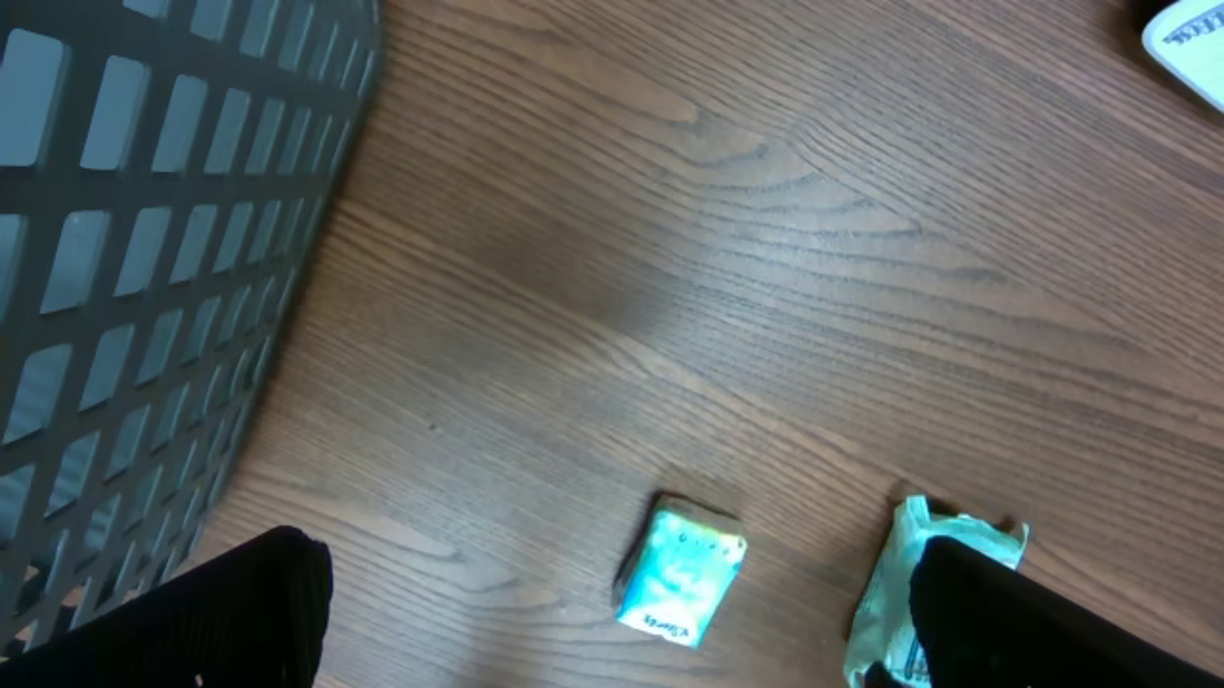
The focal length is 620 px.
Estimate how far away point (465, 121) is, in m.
0.31
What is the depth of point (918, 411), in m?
0.35
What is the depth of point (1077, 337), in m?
0.34
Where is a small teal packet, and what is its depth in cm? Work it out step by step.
Pixel: (681, 566)
Opposite edges: (651, 630), (710, 511)
Apparent size = √((710 − 651)² + (630 − 511)²) = 133 px
True size ≈ 7.4 cm
Distance from the camera = focal length × true size ÷ apparent size = 620 × 7.4 ÷ 133 = 34.5 cm
